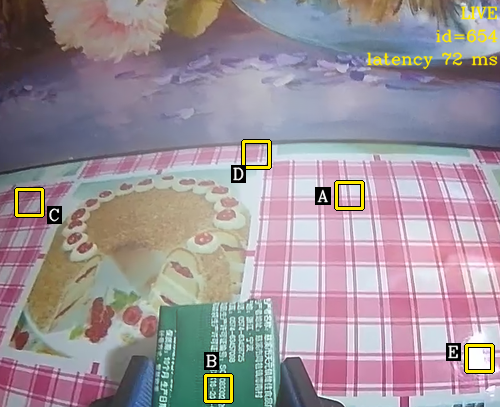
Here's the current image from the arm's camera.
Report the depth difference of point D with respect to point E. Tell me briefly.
Approximately 3.9 inches.
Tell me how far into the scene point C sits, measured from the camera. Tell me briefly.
Around 9.0 inches.
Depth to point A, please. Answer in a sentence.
I'd estimate 7.3 inches.
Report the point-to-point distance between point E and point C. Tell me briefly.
Estimated: 10.5 inches.
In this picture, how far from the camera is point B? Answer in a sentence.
Its depth is about 4.1 inches.
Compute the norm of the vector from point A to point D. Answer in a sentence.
It comes to 2.4 inches.
